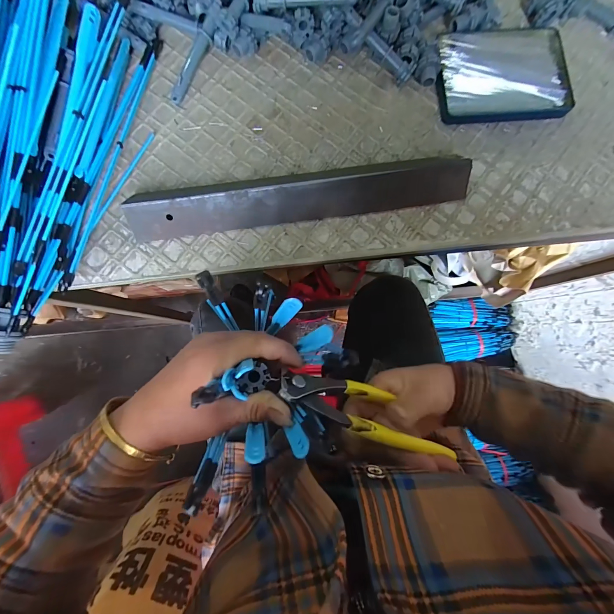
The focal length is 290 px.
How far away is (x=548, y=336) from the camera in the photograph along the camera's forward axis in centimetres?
87.8

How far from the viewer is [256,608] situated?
14.9cm

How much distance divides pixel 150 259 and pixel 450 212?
0.964 feet

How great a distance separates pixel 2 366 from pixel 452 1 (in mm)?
1475

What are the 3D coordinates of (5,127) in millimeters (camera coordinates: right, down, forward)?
(-226, -135, 216)

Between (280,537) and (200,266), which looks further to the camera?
(200,266)

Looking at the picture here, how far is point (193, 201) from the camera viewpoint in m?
0.253

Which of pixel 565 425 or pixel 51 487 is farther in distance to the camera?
pixel 565 425

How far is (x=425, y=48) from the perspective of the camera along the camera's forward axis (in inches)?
11.09

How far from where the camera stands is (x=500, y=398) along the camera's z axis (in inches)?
10.15

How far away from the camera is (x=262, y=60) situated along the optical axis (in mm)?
298

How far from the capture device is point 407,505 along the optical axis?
0.585 ft

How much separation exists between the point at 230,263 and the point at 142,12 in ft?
0.837

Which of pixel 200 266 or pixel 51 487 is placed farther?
pixel 200 266

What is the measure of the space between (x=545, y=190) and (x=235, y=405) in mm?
353

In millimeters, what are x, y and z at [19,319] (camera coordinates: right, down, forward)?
(-237, 11, 238)

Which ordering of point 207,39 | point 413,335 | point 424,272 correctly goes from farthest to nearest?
point 424,272 → point 413,335 → point 207,39

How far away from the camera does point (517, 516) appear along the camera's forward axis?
0.165m

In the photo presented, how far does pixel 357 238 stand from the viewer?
28.0cm

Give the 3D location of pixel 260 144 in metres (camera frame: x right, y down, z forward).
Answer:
(-0.046, -0.163, 0.288)

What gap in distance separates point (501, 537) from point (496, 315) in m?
0.948

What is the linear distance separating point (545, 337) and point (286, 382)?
1.016 metres

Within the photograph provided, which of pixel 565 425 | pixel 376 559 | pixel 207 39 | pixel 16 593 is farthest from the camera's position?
pixel 207 39
